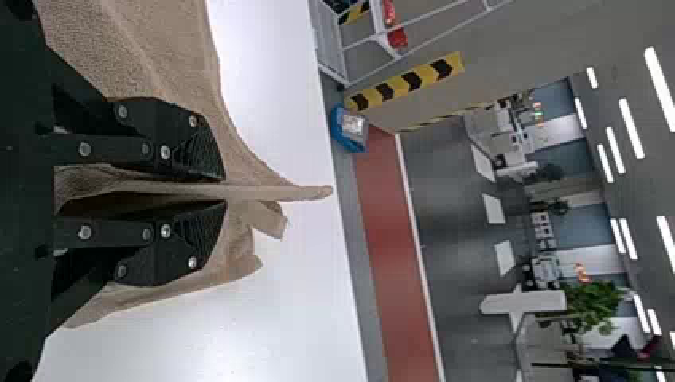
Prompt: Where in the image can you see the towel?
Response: <152, 48>

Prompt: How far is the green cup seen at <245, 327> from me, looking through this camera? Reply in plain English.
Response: The camera can't see the green cup from here.

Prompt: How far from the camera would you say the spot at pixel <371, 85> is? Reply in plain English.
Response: Estimated at 7.4 feet.

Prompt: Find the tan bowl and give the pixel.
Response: This image doesn't seem to have a tan bowl in it.

